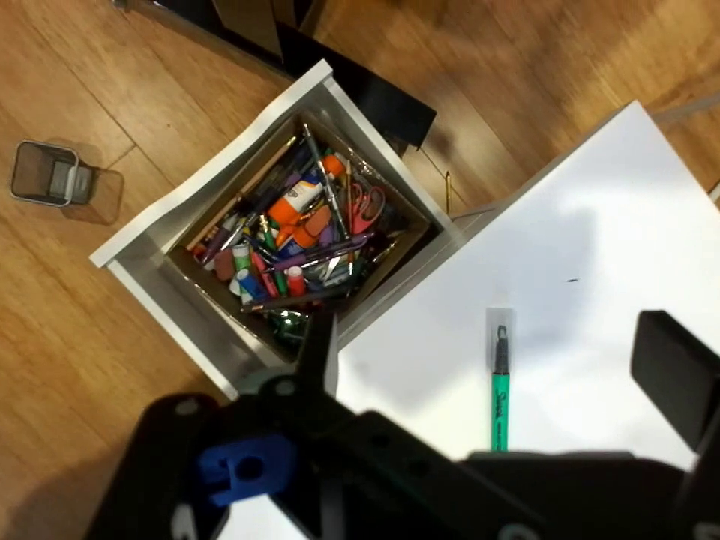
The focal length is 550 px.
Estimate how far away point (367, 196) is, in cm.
67.7
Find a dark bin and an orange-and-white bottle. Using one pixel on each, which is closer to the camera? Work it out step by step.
Dark bin: pixel (34, 175), depth ≈ 95.6 cm
Orange-and-white bottle: pixel (295, 200), depth ≈ 65.1 cm
Comparison: 65.1 < 95.6
Answer: orange-and-white bottle
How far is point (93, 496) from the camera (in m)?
1.04
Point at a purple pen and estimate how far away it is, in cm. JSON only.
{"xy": [319, 255], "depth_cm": 66.3}
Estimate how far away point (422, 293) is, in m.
0.34
